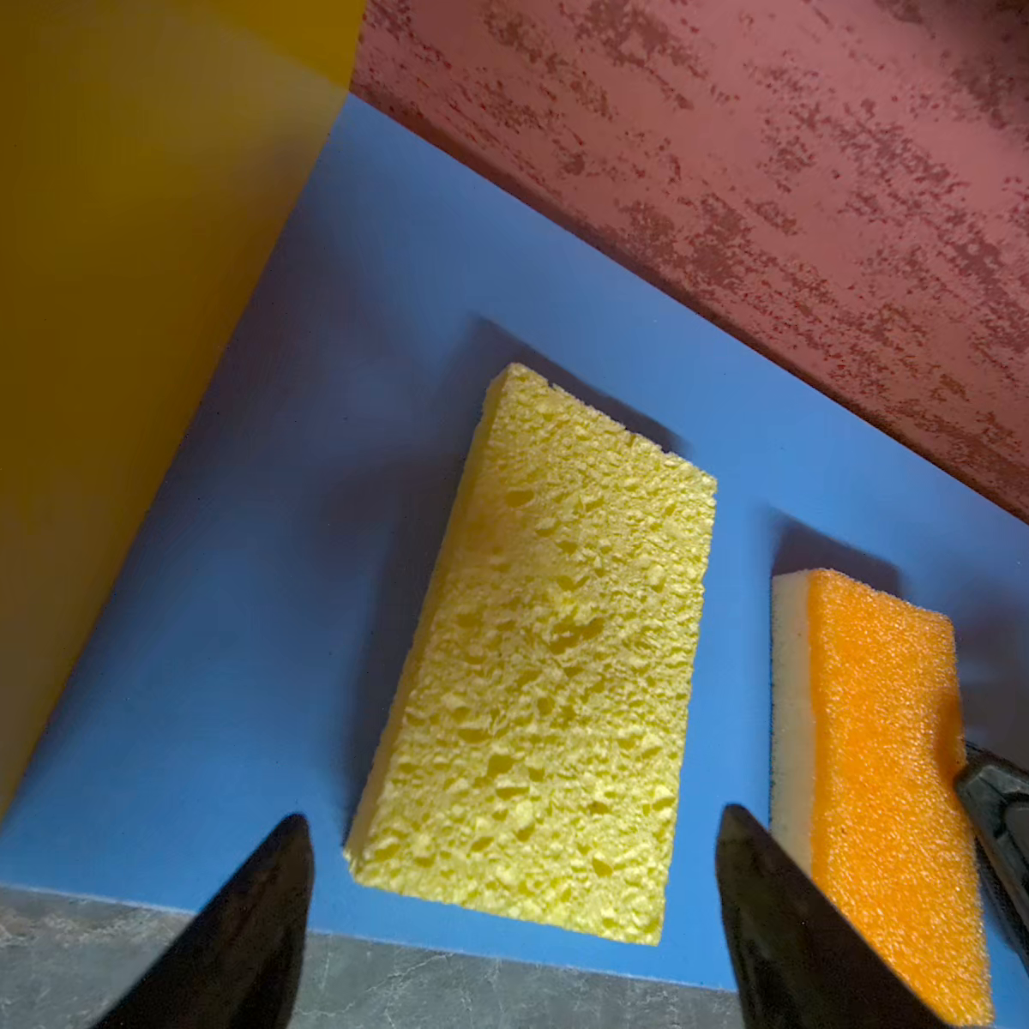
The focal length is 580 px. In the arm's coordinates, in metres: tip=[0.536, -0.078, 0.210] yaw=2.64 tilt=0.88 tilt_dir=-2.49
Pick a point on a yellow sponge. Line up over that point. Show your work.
Yellow sponge: pixel (518, 798)
Where the gripper would land: (447, 809)
Offset right in the image: about 0.017 m
Offset up in the image: about 0.001 m
Image right, in the arm's axes = (cos(yaw), sin(yaw)) = (cos(2.64), sin(2.64)) = (-0.877, 0.481)
Image up, in the arm's axes = (-sin(yaw), cos(yaw)) = (-0.481, -0.877)
Move = offset right * image right + offset up * image up = 0.017 * (-0.877, 0.481) + 0.001 * (-0.481, -0.877) = (-0.015, 0.007) m
Target = tip + move = (0.536, -0.078) + (-0.015, 0.007) = (0.521, -0.071) m
Distance to move = sqrt((-0.015)^2 + 0.007^2) = 0.017 m
Lined up before the move (within 0.02 m)? 0.017 < 0.02, so yes
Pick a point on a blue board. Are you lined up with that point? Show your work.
Blue board: pixel (215, 726)
Where the gripper would land: (447, 809)
Offset right in the image: about -0.047 m
Offset up in the image: about 0.015 m
Image right, in the arm's axes = (cos(yaw), sin(yaw)) = (cos(2.64), sin(2.64)) = (-0.877, 0.481)
Image up, in the arm's axes = (-sin(yaw), cos(yaw)) = (-0.481, -0.877)
Move = offset right * image right + offset up * image up = -0.047 * (-0.877, 0.481) + 0.015 * (-0.481, -0.877) = (0.034, -0.036) m
Target = tip + move = (0.536, -0.078) + (0.034, -0.036) = (0.570, -0.114) m
Distance to move = sqrt(0.034^2 + (-0.036)^2) = 0.050 m
Lined up (within 0.02 m)? 0.050 >= 0.02, so no
